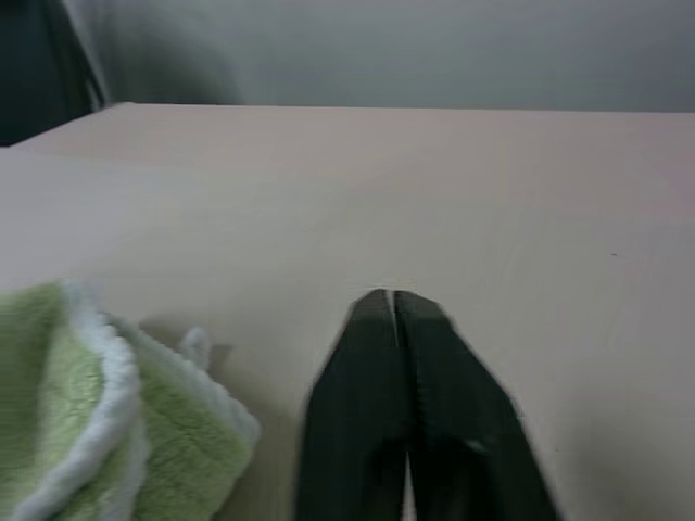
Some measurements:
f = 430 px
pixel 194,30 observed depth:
87 centimetres
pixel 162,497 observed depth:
11 centimetres
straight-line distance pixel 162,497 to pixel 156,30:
100 centimetres
